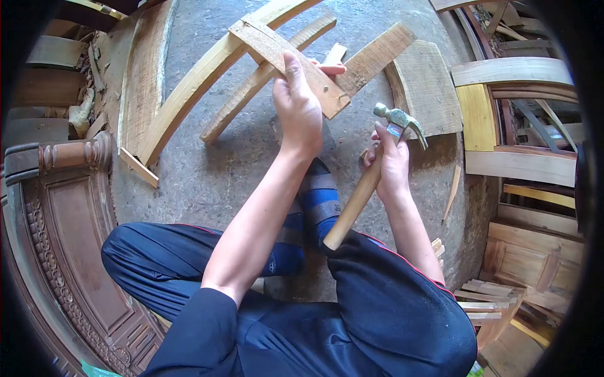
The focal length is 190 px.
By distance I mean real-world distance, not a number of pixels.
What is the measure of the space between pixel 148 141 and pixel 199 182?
0.860 feet

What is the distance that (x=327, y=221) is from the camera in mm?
450

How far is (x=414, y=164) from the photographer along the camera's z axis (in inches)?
21.35

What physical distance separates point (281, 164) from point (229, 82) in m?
0.398

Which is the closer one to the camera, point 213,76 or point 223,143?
point 213,76

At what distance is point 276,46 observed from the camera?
8.21 inches

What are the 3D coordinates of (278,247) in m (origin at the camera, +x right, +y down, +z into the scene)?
(-0.046, 0.139, 0.446)

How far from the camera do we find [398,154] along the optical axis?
0.289 meters

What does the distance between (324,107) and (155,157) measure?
0.960 ft

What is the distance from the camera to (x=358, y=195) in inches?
13.23

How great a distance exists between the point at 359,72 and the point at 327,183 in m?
0.306

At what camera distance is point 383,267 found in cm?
21.9

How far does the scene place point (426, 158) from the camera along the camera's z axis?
1.790 ft

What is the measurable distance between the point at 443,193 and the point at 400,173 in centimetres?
47.4

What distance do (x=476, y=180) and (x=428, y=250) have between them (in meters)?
0.668

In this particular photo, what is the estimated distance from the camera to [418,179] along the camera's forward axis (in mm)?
555

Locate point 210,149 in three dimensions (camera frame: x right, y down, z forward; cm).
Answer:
(-23.9, -11.0, 48.8)

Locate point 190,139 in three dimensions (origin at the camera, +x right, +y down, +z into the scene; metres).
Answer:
(-0.308, -0.144, 0.482)

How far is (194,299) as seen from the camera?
8.34 inches

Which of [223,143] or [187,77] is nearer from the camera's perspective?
[187,77]
